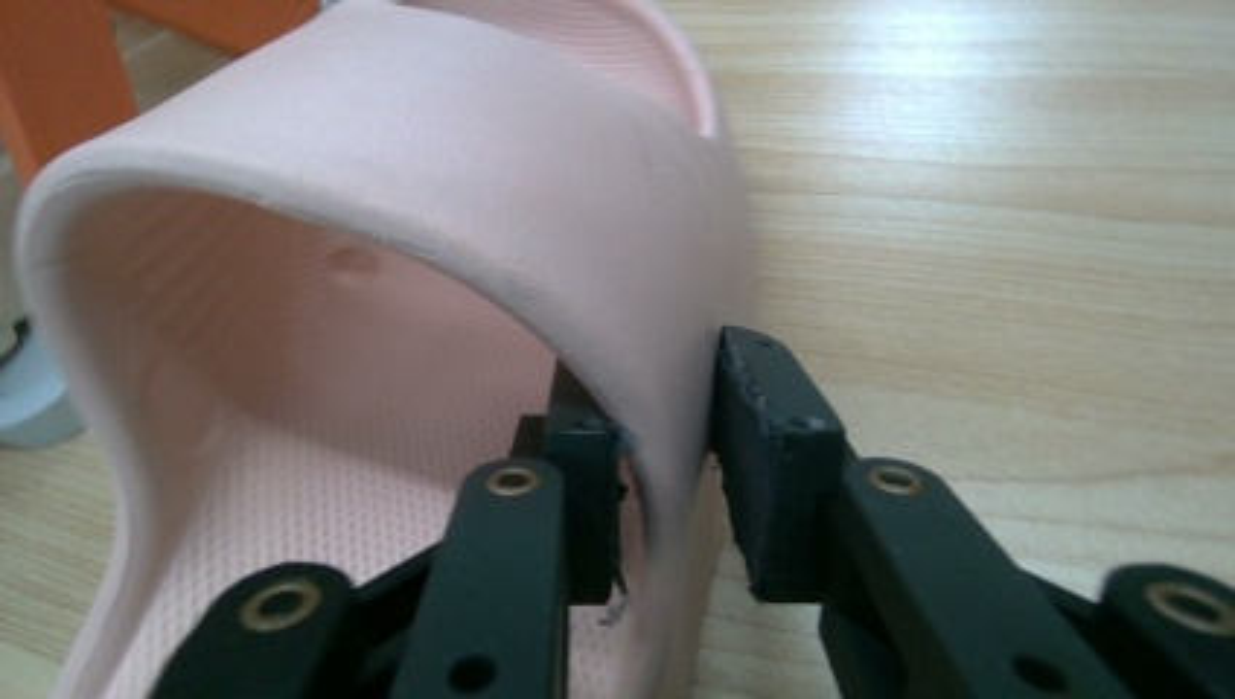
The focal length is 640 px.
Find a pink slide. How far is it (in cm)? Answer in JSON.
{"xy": [426, 211], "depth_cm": 7.2}
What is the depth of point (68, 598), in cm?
14.7
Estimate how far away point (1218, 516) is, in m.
0.11
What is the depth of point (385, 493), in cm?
12.5
